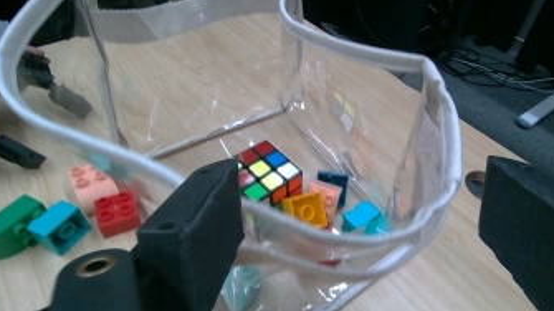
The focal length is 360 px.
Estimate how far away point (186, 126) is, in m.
0.43
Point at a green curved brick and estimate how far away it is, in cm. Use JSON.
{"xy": [7, 239], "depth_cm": 28.3}
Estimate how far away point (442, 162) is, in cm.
16.9
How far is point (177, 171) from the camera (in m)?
0.38
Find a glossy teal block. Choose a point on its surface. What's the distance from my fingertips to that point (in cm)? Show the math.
Where the fingertips would meet: pixel (360, 175), depth ≈ 11.2 cm
Glossy teal block: pixel (58, 229), depth ≈ 29.3 cm
Ahead = object depth − fingertip depth = 29.3 − 11.2 = 18.1 cm
Right of the fingertips ≈ -23.2 cm
Down from the fingertips ≈ 5.5 cm
Total distance = √(ahead² + right² + down²) = √(18.1² + (-23.2)² + 5.5²) = 29.9 cm
